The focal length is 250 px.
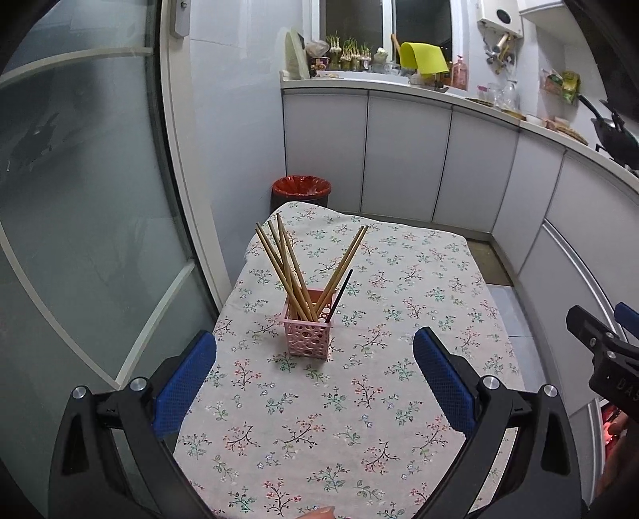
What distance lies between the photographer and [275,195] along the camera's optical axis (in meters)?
1.01

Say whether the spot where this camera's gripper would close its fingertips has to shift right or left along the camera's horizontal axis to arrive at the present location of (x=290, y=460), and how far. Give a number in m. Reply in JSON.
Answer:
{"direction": "left", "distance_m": 0.033}

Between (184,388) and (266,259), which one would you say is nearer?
(184,388)

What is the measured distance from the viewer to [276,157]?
103.8 centimetres

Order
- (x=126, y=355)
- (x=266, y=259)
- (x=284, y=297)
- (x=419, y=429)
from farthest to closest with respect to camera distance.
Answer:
1. (x=266, y=259)
2. (x=284, y=297)
3. (x=419, y=429)
4. (x=126, y=355)

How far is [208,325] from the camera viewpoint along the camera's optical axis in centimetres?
47.7

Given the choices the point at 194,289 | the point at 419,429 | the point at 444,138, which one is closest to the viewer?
the point at 419,429

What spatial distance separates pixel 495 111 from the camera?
29.38 inches

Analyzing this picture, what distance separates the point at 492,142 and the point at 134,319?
1429 mm

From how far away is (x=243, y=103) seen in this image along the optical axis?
65.6 centimetres

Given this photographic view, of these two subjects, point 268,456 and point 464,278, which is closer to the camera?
point 268,456

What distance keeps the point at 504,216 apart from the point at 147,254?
1460 mm

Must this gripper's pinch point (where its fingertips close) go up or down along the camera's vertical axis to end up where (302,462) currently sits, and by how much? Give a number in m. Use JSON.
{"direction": "down", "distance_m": 0.237}

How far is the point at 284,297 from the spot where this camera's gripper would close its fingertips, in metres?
0.38

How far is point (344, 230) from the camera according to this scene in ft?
2.28

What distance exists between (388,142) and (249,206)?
0.70m

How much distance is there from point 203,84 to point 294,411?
0.73 metres

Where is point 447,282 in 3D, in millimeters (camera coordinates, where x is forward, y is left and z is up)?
(535, -323, -44)

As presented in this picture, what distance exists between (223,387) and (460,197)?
129.1cm

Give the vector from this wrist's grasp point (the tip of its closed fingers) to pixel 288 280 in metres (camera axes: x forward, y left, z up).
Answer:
(0.235, 0.040, 0.010)

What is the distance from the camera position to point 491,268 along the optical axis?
1048 mm

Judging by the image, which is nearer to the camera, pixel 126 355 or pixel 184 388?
pixel 184 388

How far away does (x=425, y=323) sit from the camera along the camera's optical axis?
44.9 centimetres

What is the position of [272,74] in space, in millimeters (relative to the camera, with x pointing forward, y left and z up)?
(799, 178, 801)

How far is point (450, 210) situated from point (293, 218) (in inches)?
36.09

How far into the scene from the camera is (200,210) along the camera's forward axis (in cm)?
38.3

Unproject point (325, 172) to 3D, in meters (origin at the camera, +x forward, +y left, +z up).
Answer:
(1.168, -0.054, 0.457)
